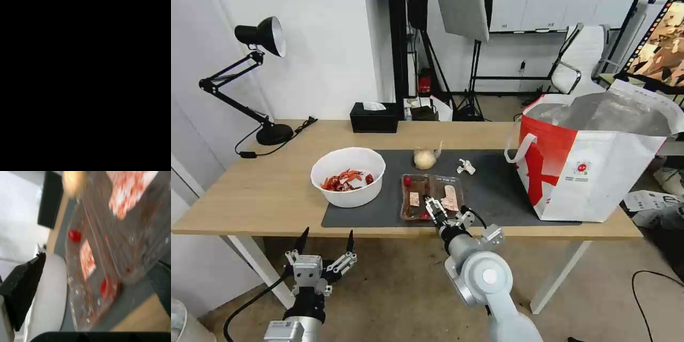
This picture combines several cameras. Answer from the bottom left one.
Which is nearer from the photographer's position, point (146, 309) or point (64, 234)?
point (146, 309)

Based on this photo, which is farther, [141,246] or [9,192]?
[9,192]

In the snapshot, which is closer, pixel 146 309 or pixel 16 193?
pixel 146 309

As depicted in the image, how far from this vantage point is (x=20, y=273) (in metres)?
0.086

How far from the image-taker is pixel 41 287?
272 millimetres

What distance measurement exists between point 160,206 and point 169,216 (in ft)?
0.045

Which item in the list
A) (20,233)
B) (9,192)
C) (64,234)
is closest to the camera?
(64,234)

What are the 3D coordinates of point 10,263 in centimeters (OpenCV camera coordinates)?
(-60.2, 4.2, 92.1)

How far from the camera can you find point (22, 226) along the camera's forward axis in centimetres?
77.7

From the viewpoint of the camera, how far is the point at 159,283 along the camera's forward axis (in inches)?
3.73

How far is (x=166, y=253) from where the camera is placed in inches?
4.51

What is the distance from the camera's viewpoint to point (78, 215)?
290mm

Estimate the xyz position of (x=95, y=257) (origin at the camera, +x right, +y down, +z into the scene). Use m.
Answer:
(0.019, 0.001, 0.223)

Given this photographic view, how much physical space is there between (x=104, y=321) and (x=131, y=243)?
0.325 feet

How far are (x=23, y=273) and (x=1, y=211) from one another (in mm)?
802

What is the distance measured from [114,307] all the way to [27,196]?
0.714 m

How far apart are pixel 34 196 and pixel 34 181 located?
6.6 centimetres

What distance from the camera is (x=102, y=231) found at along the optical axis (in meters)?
0.217

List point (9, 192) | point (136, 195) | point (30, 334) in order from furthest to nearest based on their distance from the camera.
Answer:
point (9, 192), point (30, 334), point (136, 195)

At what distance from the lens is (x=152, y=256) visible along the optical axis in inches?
4.98

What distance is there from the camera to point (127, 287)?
0.151 m

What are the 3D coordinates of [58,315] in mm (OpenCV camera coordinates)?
(-70, 116, 302)

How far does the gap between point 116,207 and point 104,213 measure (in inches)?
1.22
